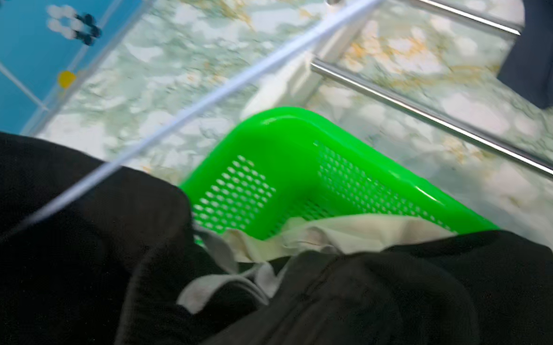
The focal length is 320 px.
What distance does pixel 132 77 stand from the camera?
565mm

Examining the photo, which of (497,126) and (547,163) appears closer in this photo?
(547,163)

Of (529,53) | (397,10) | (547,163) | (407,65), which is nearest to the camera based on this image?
(547,163)

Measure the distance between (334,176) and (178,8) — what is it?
0.449 m

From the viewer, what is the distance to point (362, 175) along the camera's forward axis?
0.907 ft

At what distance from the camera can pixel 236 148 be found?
0.328 metres

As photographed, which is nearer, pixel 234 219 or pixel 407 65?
pixel 234 219

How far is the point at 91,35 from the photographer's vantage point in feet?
2.128

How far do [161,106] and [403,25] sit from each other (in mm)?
374

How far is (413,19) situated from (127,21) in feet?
1.689

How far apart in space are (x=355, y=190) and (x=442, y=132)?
16.2 cm

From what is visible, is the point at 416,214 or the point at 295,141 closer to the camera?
the point at 416,214

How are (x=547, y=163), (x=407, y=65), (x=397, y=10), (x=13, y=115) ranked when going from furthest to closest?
(x=13, y=115), (x=397, y=10), (x=407, y=65), (x=547, y=163)

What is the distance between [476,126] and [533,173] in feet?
0.279

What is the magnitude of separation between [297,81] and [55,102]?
0.433 meters

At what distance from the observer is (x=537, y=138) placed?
0.325m

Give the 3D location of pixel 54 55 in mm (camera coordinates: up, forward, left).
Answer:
(168, 619, 336)

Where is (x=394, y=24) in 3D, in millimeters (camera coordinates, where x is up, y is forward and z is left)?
(210, 471, -182)

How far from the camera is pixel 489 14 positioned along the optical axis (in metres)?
0.429

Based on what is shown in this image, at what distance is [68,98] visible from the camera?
61.2cm

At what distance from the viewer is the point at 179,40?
0.577 metres

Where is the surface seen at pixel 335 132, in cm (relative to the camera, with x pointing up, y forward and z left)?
(3.4, 28.4, -5.6)

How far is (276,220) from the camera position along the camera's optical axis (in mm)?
377
